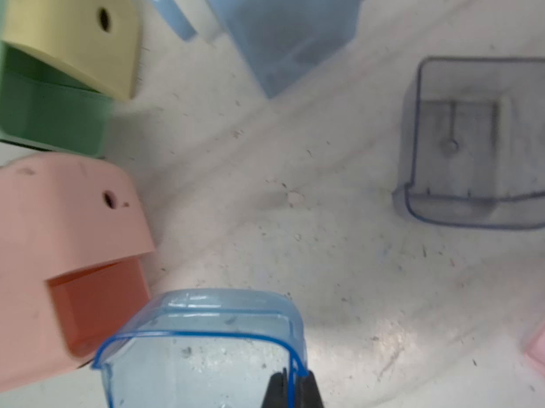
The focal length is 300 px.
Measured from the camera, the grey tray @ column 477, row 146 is 13.4 cm away.
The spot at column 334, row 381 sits 14.5 cm from the camera.
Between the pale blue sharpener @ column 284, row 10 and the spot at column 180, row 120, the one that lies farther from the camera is the spot at column 180, row 120.
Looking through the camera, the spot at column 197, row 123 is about 16.1 cm away.
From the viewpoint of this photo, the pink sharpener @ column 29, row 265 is 11.3 cm away.
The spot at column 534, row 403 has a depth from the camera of 12.7 cm.
